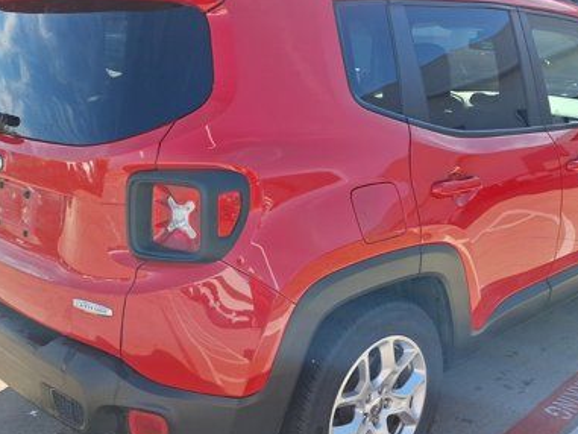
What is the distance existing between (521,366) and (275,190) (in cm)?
231

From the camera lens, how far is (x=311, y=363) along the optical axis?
2.28 m

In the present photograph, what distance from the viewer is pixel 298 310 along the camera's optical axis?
213cm

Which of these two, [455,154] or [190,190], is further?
[455,154]

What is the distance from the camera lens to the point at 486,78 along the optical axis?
2946mm

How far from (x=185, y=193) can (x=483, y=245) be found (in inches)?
52.0

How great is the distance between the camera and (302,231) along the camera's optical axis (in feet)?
6.92

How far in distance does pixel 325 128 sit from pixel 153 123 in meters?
0.52

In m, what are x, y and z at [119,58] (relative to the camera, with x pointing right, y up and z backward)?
(-0.51, 0.48, -2.22)

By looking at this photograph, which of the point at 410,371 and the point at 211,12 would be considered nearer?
the point at 211,12

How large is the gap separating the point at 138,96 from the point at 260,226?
1.76 feet

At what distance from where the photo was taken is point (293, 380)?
86.4 inches

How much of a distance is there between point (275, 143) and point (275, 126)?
0.06m

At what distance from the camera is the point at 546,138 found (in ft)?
10.2

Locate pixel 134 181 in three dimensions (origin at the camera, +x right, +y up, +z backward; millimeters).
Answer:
(-439, 100, -2076)

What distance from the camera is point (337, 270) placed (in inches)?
87.0

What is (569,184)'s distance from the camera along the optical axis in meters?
3.26

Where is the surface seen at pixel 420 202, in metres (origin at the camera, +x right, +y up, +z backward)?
(0.47, 0.05, -2.47)

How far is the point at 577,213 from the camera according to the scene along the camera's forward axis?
3375 mm

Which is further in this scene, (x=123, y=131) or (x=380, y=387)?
(x=380, y=387)

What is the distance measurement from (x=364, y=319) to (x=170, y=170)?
83 centimetres
